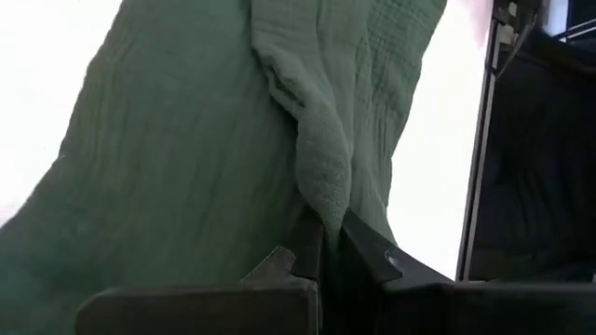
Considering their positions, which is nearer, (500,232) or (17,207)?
(17,207)

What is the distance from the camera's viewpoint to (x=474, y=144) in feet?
0.904

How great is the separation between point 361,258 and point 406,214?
0.591 ft

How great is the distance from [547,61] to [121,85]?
0.853m

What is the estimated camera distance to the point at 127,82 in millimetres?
132

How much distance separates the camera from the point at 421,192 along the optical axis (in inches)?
9.55

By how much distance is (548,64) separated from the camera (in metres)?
0.670

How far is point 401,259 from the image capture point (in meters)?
0.067

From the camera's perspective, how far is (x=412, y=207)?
238 millimetres

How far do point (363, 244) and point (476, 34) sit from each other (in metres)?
0.297

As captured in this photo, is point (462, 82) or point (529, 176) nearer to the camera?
point (462, 82)

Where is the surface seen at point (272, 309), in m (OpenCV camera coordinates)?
(-0.003, 0.016, 0.035)

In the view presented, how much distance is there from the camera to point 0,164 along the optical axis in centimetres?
12.7

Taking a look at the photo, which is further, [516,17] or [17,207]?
[516,17]

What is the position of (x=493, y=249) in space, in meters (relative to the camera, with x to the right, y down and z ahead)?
(0.401, 0.166, 0.622)

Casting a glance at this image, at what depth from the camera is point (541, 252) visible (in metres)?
0.619

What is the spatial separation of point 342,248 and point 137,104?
0.109 m

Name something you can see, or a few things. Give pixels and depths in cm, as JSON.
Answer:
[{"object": "cloth", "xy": [326, 191], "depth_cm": 10.1}]
